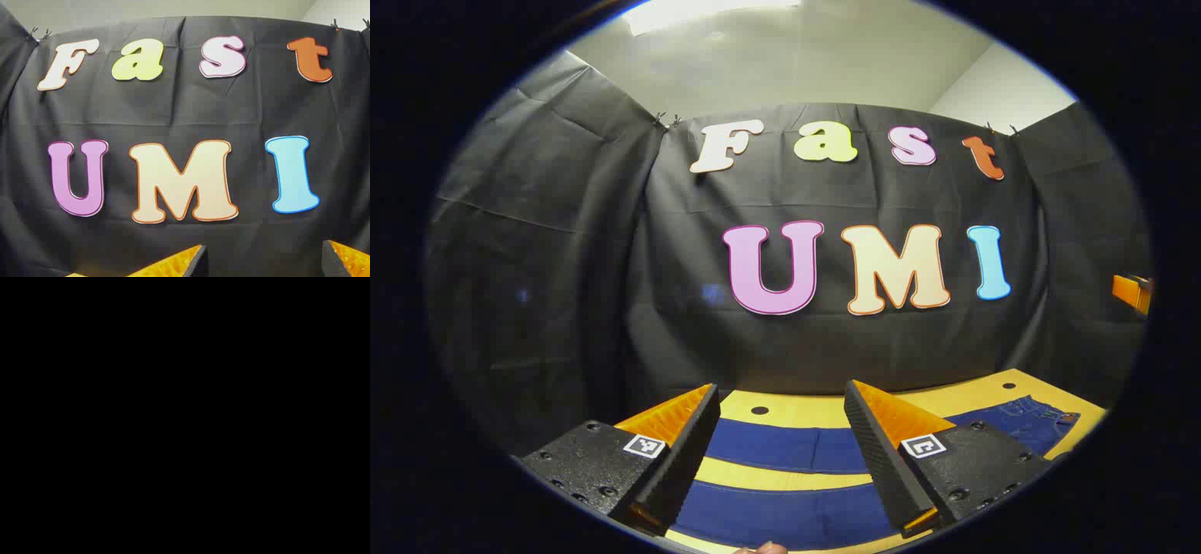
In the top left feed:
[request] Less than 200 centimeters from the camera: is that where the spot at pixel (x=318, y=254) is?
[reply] Yes
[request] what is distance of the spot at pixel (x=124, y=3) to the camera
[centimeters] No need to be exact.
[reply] 171 centimeters
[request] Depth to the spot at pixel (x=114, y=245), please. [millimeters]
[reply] 699 millimeters
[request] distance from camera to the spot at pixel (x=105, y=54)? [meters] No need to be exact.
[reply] 0.76 meters
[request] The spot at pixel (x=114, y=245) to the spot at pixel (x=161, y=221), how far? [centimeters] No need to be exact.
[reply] 21 centimeters
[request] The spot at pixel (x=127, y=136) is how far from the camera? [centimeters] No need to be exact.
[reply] 74 centimeters
